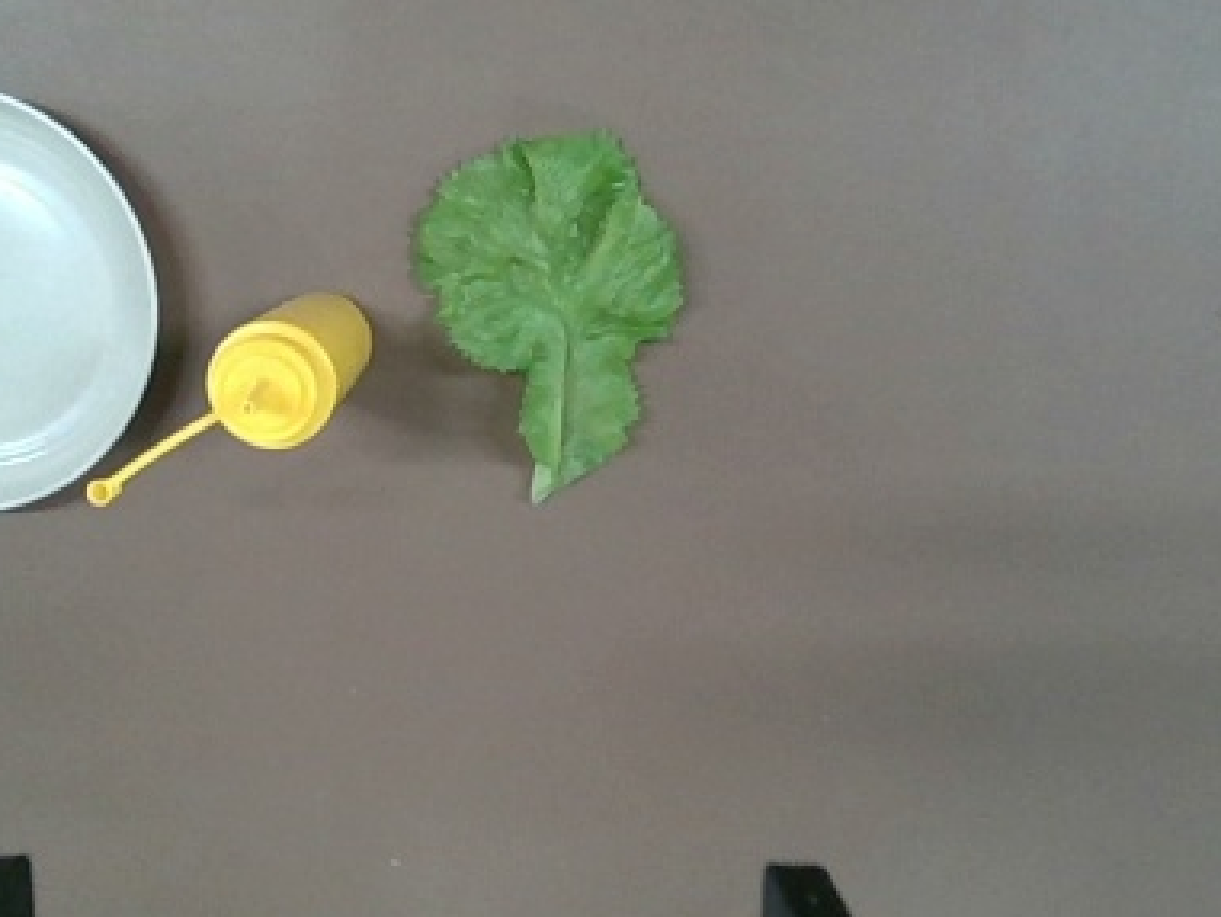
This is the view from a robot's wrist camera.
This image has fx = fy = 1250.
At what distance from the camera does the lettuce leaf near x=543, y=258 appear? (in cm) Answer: 56.5cm
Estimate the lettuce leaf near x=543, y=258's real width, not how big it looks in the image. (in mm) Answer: 107mm
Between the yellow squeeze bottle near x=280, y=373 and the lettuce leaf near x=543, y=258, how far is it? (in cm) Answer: 17.1cm
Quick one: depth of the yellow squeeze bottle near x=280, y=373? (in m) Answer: 0.437m
